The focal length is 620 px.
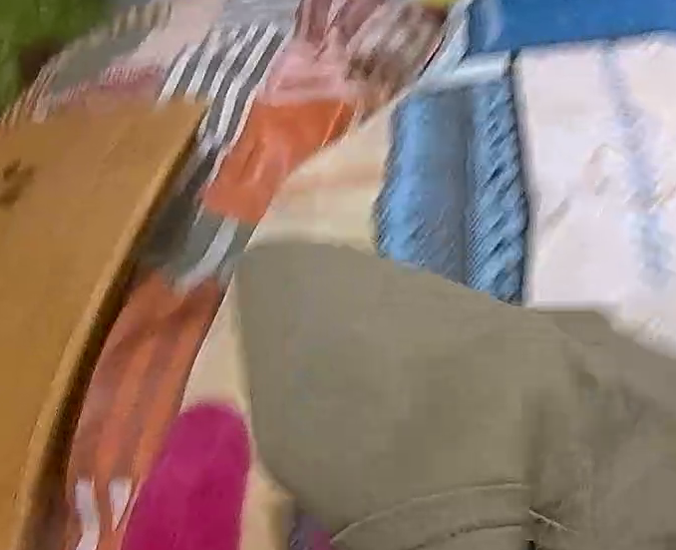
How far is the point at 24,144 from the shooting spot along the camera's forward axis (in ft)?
1.656

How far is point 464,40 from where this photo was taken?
19.17 inches

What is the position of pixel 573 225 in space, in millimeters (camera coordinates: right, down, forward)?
(115, -28, 290)

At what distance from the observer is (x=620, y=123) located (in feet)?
1.080

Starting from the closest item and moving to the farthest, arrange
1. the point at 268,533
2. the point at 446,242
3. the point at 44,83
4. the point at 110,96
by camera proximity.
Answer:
the point at 268,533
the point at 446,242
the point at 110,96
the point at 44,83

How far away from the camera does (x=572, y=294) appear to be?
0.879ft

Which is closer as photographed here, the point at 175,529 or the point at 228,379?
the point at 175,529

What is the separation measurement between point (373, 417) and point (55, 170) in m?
0.443

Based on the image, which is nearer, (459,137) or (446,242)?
(446,242)

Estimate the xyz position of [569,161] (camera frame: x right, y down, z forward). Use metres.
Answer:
(0.123, -0.066, 0.317)

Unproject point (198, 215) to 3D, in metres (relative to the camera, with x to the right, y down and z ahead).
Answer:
(-0.124, -0.056, 0.535)

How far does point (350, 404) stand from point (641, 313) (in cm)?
20.5

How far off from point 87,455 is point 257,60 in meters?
0.469

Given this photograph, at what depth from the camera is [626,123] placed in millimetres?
329

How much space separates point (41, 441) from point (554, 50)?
1.322ft

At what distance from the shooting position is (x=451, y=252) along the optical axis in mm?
301

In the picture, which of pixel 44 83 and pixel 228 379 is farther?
pixel 44 83

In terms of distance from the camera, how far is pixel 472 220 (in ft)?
1.019

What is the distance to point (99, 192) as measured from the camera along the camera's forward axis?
423mm

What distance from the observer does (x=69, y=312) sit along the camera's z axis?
33.7cm

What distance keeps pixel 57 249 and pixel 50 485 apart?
0.530ft

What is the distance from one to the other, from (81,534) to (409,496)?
26.8 centimetres

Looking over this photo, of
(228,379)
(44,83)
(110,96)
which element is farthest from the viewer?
(44,83)
